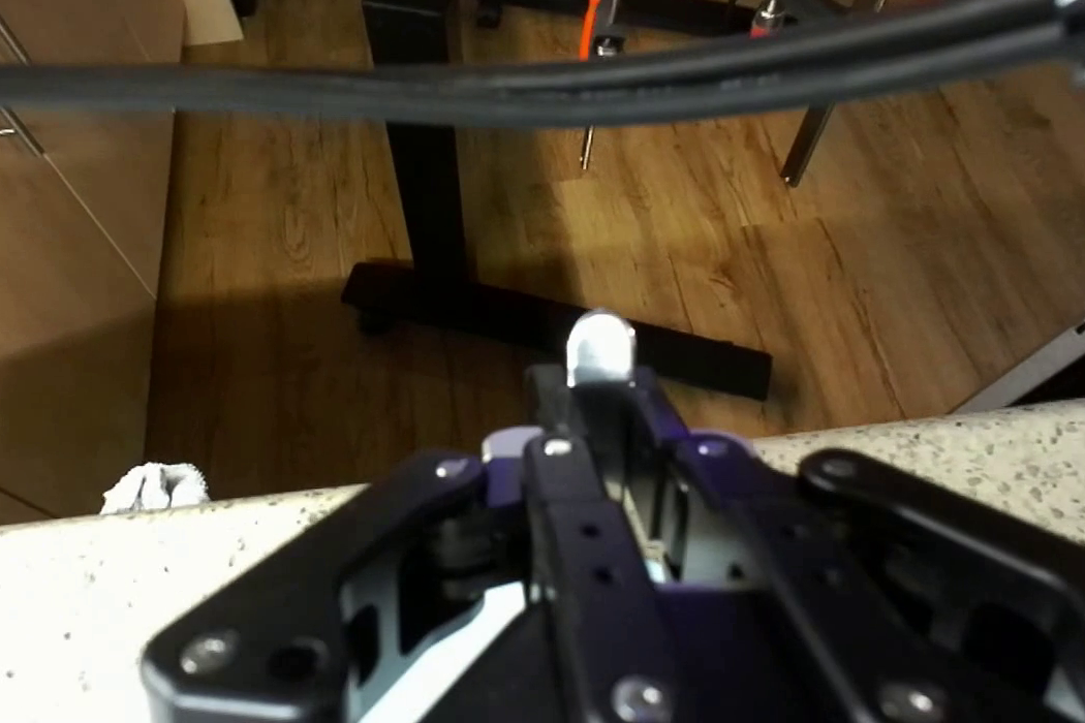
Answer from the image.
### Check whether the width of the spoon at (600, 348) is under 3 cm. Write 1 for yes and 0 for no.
1

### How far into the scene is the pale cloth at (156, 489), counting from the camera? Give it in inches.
13.6 in.

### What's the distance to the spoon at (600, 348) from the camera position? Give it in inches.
6.4 in.

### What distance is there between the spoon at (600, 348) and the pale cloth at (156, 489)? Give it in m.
0.257 m.

